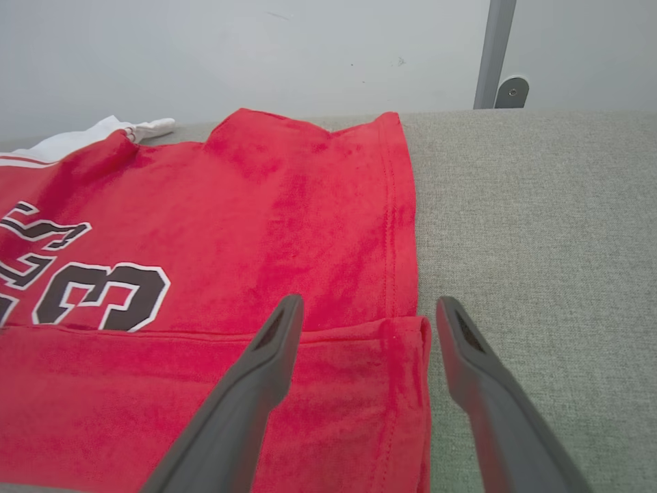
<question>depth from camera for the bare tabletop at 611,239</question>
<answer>18.0 centimetres.</answer>
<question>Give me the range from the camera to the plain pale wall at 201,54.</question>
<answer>46.4 centimetres.</answer>
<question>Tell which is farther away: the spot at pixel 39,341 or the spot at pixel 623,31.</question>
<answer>The spot at pixel 623,31.</answer>
